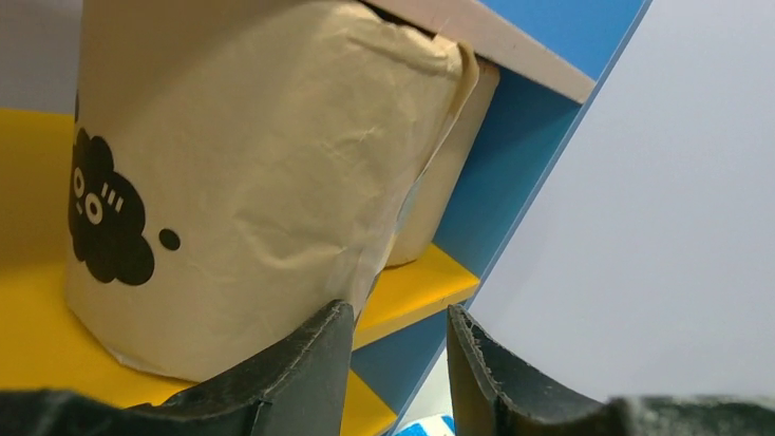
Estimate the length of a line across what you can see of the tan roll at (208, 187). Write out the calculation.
Actual span ≈ 10.3 cm
Opposite edges: (70, 183), (407, 195)
Span in pixels = √((407 - 70)² + (195 - 183)²) = 337 px
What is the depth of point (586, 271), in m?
0.63
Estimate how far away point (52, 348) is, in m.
0.13
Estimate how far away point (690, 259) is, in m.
0.56
